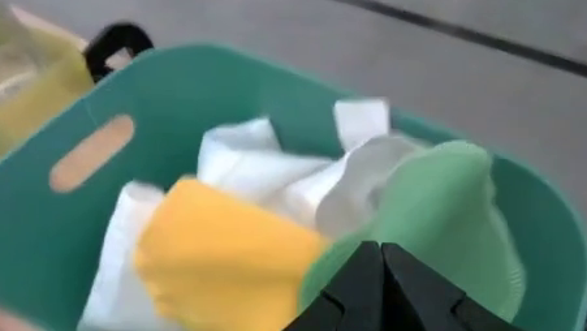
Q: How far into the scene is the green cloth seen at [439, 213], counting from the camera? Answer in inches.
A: It's roughly 4 in from the lens.
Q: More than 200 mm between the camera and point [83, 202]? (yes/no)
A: Yes
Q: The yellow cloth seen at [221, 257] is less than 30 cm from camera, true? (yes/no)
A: Yes
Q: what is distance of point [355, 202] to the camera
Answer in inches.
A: Maybe 9 in.
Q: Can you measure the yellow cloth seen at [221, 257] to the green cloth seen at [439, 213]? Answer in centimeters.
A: 12 cm
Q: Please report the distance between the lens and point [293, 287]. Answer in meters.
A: 0.20 m from the camera.
